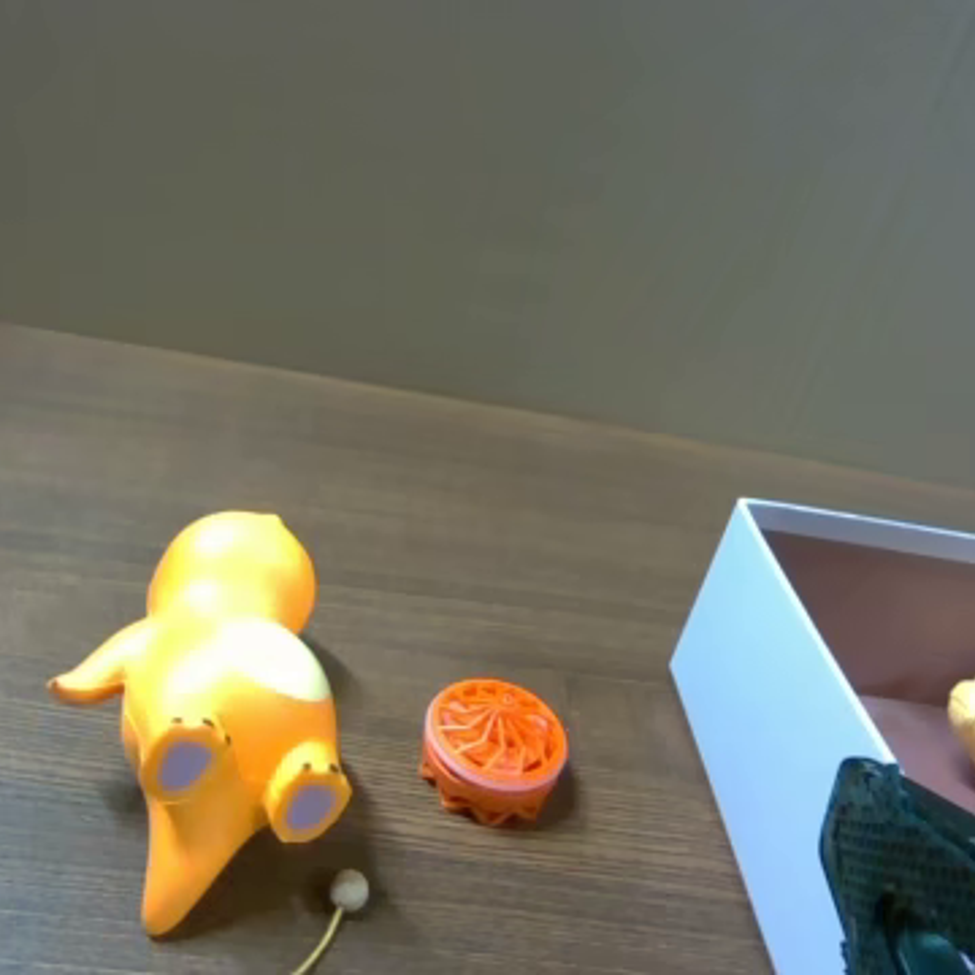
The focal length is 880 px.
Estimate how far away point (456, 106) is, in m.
0.54
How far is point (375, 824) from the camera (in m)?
0.30
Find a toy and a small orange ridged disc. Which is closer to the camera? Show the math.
Toy: at (209, 667), depth ~ 25.2 cm
Small orange ridged disc: at (494, 729), depth ~ 31.5 cm
Compare the depths: 25.2 < 31.5
Closer to the camera: toy
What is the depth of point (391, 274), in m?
0.59
